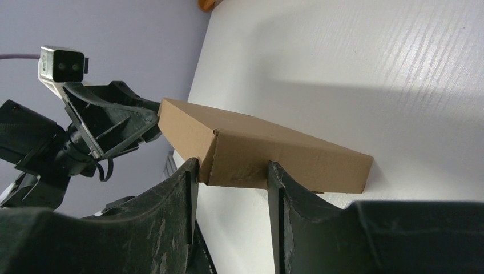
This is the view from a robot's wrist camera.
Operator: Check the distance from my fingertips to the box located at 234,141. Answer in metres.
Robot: 0.023
